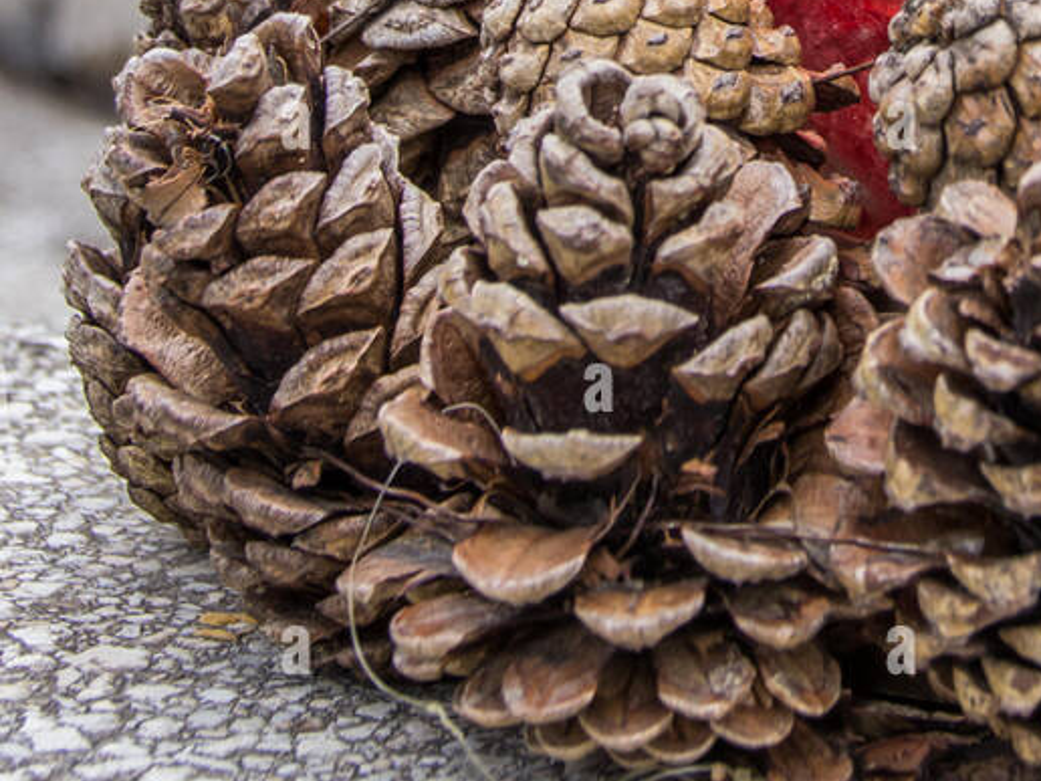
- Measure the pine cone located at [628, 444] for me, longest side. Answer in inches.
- 2.8in.
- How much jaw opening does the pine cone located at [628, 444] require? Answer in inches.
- 1.8in.
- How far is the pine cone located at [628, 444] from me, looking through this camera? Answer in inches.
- 19.4in.
